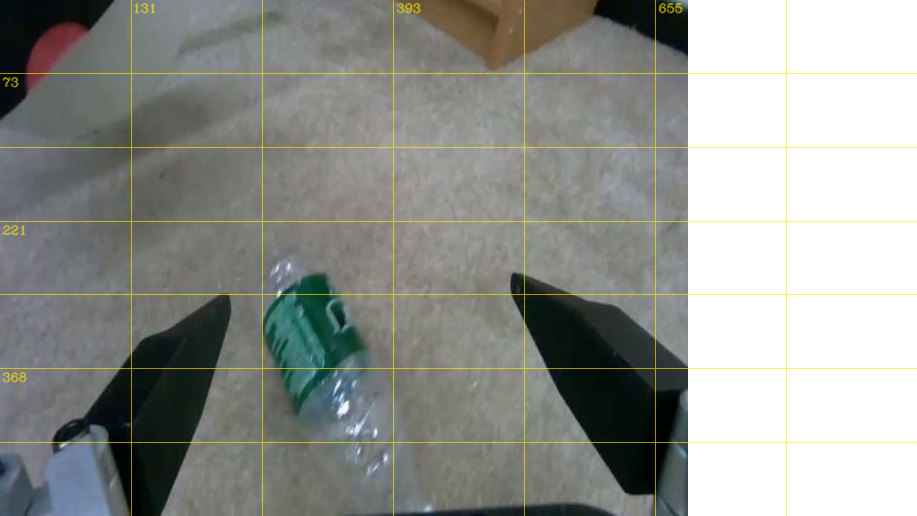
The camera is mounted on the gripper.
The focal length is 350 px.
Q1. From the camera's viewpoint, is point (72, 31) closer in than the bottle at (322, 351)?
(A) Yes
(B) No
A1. (A)

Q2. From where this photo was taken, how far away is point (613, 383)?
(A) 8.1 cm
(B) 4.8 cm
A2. (A)

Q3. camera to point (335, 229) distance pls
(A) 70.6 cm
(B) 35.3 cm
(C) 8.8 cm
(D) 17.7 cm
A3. (B)

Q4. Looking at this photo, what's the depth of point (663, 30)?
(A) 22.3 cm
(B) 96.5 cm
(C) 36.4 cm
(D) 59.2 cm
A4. (D)

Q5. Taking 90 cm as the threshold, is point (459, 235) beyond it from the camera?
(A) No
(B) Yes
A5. (A)

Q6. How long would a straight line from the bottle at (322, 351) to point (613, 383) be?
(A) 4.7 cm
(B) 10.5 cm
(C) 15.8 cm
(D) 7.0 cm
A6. (C)

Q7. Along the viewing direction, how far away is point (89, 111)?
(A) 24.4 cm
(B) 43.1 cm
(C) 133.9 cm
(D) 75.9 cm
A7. (A)

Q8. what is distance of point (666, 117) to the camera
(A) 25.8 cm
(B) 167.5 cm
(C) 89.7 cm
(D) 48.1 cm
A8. (D)

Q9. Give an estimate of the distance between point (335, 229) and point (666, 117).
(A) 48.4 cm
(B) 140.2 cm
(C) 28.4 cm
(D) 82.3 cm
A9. (A)

